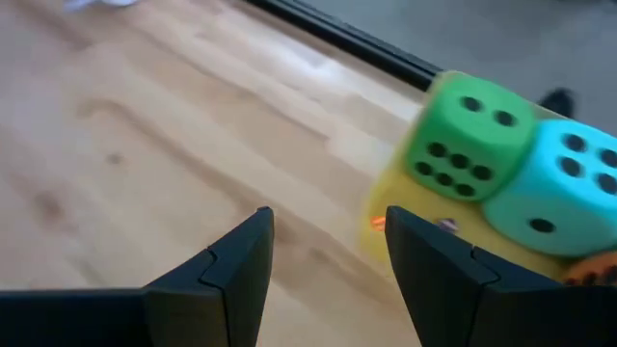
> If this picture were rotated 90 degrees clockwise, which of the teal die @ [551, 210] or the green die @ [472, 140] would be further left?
the teal die
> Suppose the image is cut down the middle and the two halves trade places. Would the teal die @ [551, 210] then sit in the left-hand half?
yes
